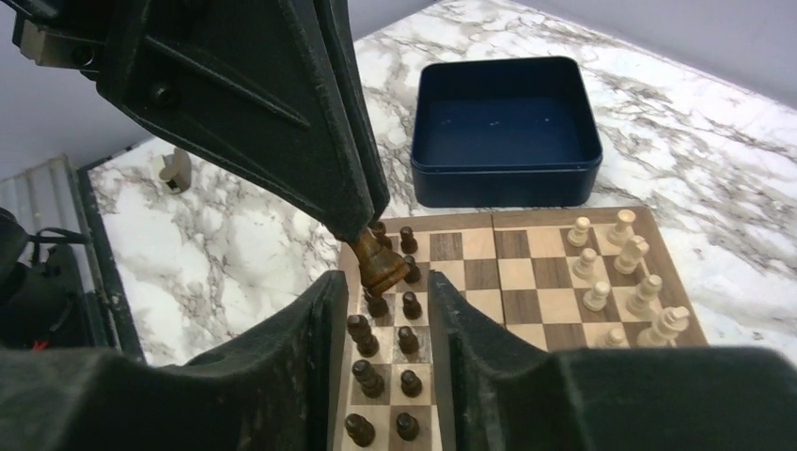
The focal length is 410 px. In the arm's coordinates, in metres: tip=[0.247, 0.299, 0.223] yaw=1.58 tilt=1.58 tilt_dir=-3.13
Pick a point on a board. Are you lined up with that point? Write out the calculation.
Board: at (505, 256)
Where the gripper would land if lowered vertically: (386, 279)
Offset right in the picture ~ 0.078 m
Offset up in the picture ~ 0.131 m
Picture right, in the arm's axes = (cos(yaw), sin(yaw)) = (cos(1.58), sin(1.58)) = (-0.009, 1.000)
Picture up, in the arm's axes = (-sin(yaw), cos(yaw)) = (-1.000, -0.009)
Move = offset right * picture right + offset up * picture up = 0.078 * (-0.009, 1.000) + 0.131 * (-1.000, -0.009) = (-0.132, 0.077) m
Goal = tip + move = (0.247, 0.299) + (-0.132, 0.077) = (0.115, 0.376) m
Distance to move = sqrt((-0.132)**2 + 0.077**2) = 0.153 m
Lined up (within 0.02 m)? 0.153 >= 0.02, so no
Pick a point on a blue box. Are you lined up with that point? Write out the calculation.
Blue box: at (507, 152)
Where the gripper would land if lowered vertically: (386, 279)
Offset right in the picture ~ 0.109 m
Offset up in the picture ~ 0.289 m
Picture right, in the arm's axes = (cos(yaw), sin(yaw)) = (cos(1.58), sin(1.58)) = (-0.009, 1.000)
Picture up, in the arm's axes = (-sin(yaw), cos(yaw)) = (-1.000, -0.009)
Move = offset right * picture right + offset up * picture up = 0.109 * (-0.009, 1.000) + 0.289 * (-1.000, -0.009) = (-0.290, 0.106) m
Goal = tip + move = (0.247, 0.299) + (-0.290, 0.106) = (-0.043, 0.405) m
Distance to move = sqrt((-0.290)**2 + 0.106**2) = 0.309 m
Lined up (within 0.02 m)? 0.309 >= 0.02, so no
